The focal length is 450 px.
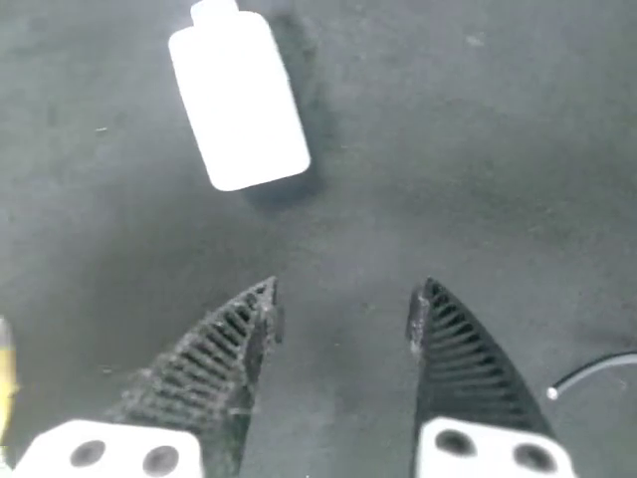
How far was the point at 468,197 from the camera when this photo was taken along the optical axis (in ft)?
0.547

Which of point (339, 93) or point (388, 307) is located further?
point (388, 307)

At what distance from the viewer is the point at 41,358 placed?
0.201 meters

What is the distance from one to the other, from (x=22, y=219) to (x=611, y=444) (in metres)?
0.273

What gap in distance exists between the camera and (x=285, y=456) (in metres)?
0.216

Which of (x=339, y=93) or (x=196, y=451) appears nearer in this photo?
(x=196, y=451)

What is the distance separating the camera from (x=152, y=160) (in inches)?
6.59

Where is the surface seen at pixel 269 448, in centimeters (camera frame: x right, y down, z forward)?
(-2.1, 10.2, 21.4)

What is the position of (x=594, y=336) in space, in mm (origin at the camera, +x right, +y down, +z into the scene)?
(115, 42, 185)

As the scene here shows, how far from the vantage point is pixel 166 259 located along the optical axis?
182mm

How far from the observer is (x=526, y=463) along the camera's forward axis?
0.239 ft

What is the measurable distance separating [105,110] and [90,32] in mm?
25

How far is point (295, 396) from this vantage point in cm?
20.3

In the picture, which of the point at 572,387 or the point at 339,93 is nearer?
the point at 339,93

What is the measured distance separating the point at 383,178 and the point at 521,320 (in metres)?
0.082

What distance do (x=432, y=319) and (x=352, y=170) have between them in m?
0.070

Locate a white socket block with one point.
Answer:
[240,100]

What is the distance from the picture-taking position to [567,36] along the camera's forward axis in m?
0.146
